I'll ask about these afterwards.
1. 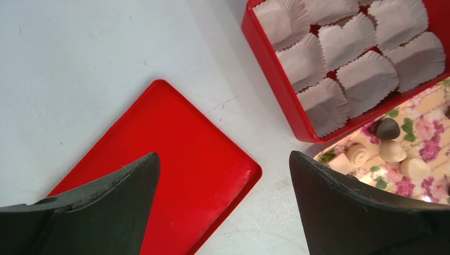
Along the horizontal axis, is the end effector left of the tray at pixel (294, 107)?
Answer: yes
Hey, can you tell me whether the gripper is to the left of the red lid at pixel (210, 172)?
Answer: no
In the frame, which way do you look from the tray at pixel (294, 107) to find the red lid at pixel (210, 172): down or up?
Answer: down
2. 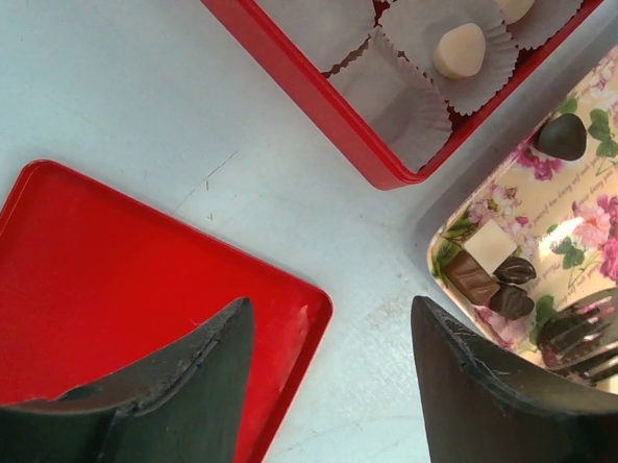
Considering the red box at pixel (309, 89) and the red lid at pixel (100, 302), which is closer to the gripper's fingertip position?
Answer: red box
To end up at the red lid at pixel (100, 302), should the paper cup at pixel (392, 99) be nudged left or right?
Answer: left
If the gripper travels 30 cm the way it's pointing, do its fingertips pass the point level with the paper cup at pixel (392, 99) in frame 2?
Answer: yes
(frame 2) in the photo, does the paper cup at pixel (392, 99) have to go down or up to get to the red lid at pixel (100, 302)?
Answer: down
